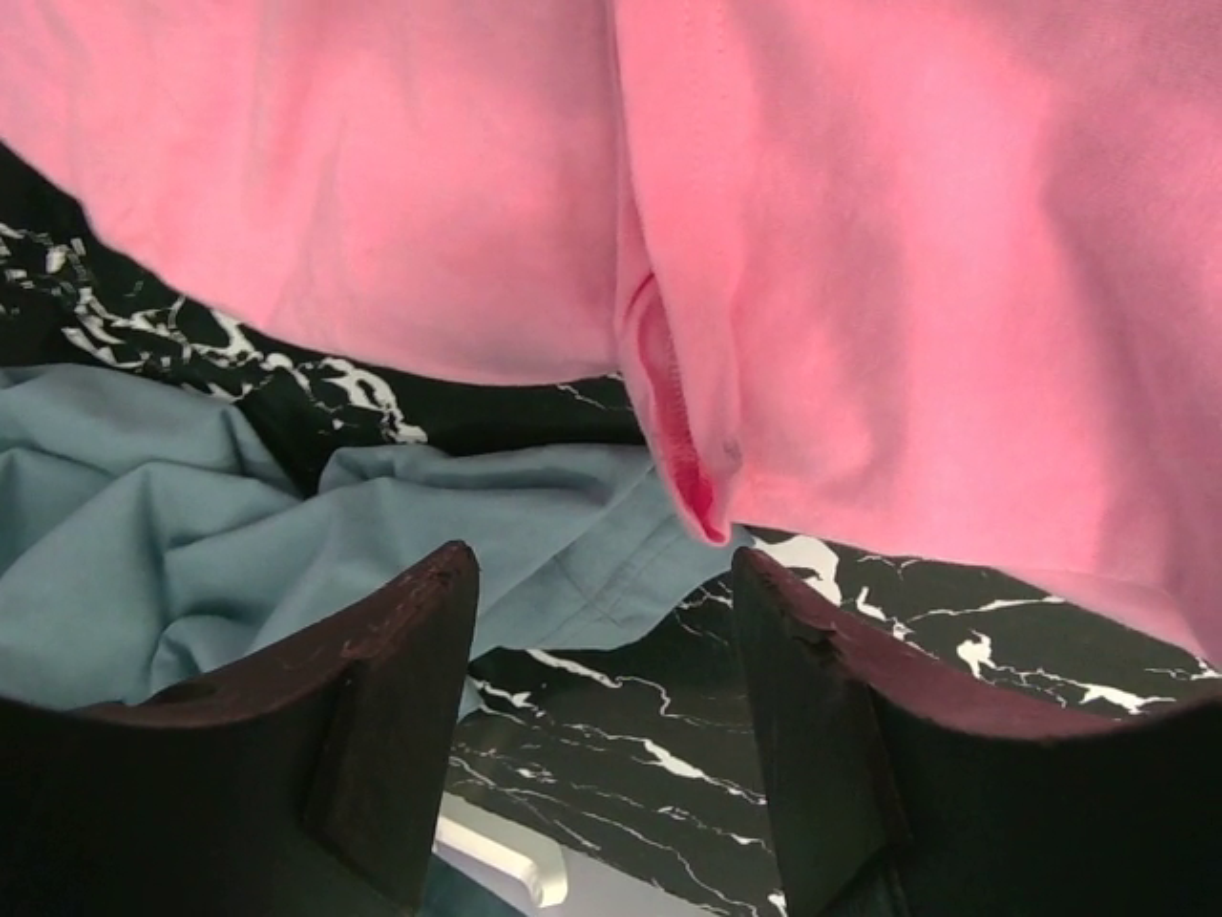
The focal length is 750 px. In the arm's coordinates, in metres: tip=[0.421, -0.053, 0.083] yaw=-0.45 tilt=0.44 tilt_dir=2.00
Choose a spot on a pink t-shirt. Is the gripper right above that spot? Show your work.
Pink t-shirt: pixel (888, 253)
Where the gripper would land: (660, 462)
Offset right in the picture ≈ 0.041 m
Offset up in the picture ≈ 0.052 m
Picture right, in the arm's axes = (cos(yaw), sin(yaw)) = (cos(-0.45), sin(-0.45)) = (0.900, -0.435)
Picture up, in the arm's axes = (-sin(yaw), cos(yaw)) = (0.435, 0.900)
Move = offset right × picture right + offset up × picture up = 0.041 × (0.900, -0.435) + 0.052 × (0.435, 0.900) = (0.060, 0.029) m
Goal = tip + move = (0.421, -0.053) + (0.060, 0.029) = (0.481, -0.024) m
Distance to move = √(0.060² + 0.029²) = 0.067 m
Lined up (within 0.02 m)? 0.067 ≥ 0.02, so no
